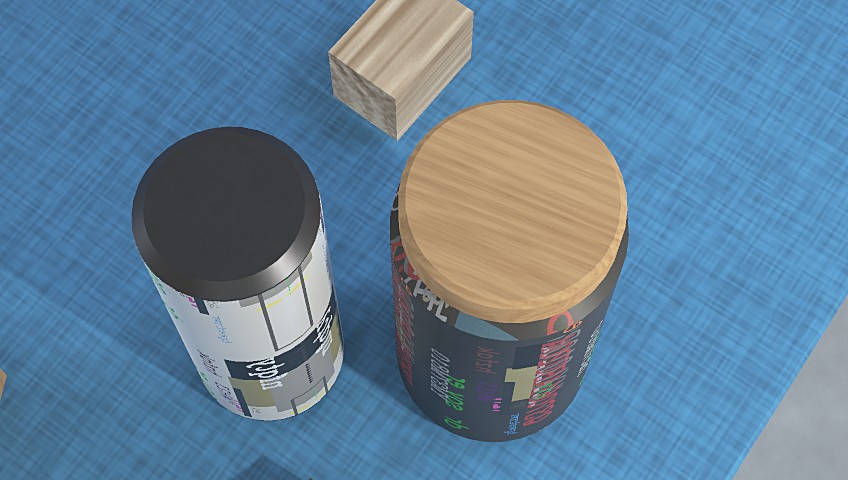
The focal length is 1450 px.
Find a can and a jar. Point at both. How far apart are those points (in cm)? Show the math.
Can: at (243, 268), depth ~ 39.6 cm
Jar: at (504, 265), depth ~ 39.0 cm
Gap across the image ~ 7.1 cm
Depth gap = 39.6 - 39.0 = 0.6 cm
Straight-line distance = sqrt(gap across the image**2 + depth gap**2) = sqrt(7.1**2 + 0.6**2) = 7.1 cm
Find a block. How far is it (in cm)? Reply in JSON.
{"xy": [400, 59], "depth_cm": 53.3}
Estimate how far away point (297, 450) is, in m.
0.51
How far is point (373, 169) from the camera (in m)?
0.56
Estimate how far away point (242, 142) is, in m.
0.41
